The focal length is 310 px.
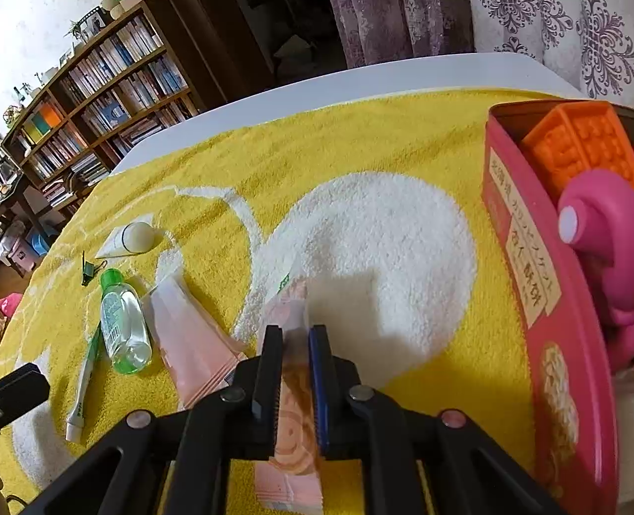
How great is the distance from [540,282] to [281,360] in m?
0.10

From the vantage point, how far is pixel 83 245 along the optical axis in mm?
310

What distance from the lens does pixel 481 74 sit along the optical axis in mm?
294

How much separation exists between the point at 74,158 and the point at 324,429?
85.28 inches

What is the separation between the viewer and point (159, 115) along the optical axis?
1330mm

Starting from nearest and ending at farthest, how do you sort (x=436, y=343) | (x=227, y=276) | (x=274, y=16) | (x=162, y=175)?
(x=436, y=343) → (x=227, y=276) → (x=162, y=175) → (x=274, y=16)

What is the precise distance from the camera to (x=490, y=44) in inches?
16.49

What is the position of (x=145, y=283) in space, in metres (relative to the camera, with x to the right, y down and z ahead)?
(-0.139, 0.022, 0.219)

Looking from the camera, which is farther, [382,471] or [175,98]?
[175,98]

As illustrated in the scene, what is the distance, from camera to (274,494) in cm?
9.2

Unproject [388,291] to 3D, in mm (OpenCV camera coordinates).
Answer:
(37, 17, 154)

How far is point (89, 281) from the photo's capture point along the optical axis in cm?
25.2

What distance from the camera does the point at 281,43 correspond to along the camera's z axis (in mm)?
2638

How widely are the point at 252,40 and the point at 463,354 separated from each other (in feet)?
8.64

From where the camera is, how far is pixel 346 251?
0.586 feet

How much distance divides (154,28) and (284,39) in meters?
2.22

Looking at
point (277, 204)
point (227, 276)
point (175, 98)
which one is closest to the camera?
point (227, 276)

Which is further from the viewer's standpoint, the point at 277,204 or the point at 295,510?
the point at 277,204

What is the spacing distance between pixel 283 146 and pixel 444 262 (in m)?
0.20

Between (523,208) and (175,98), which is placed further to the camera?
(175,98)

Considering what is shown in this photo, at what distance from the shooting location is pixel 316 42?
9.365ft

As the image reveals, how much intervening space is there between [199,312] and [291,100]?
331 mm

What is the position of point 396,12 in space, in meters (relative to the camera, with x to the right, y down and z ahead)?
(0.172, -0.486, 0.446)
